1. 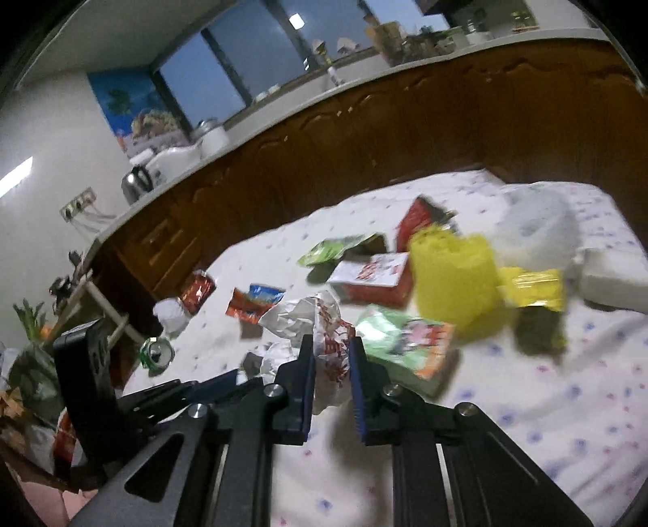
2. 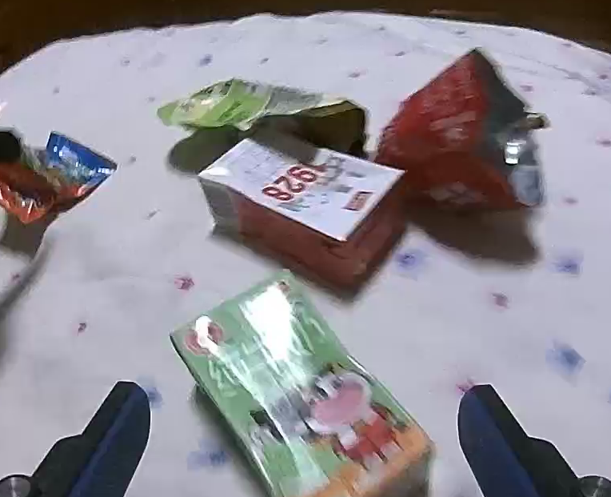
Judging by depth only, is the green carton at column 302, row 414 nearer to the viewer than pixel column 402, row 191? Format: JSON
{"estimate": true}
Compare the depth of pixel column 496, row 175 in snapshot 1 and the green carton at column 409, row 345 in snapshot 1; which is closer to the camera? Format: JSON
{"estimate": "green carton at column 409, row 345 in snapshot 1"}
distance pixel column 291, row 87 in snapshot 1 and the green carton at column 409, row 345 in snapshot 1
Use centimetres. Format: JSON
{"estimate_cm": 209.2}
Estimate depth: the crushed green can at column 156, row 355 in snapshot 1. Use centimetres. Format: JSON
{"estimate_cm": 36.2}
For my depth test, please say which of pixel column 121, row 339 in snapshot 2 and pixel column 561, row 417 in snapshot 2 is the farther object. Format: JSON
{"estimate": "pixel column 121, row 339 in snapshot 2"}
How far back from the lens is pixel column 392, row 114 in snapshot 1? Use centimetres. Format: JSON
{"estimate_cm": 116.4}
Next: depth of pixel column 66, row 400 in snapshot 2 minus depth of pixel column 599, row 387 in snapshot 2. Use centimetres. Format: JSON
{"estimate_cm": 3.2}
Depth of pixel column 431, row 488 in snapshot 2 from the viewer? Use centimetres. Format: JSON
{"estimate_cm": 14.1}
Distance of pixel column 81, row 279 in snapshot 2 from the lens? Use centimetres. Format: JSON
{"estimate_cm": 23.3}
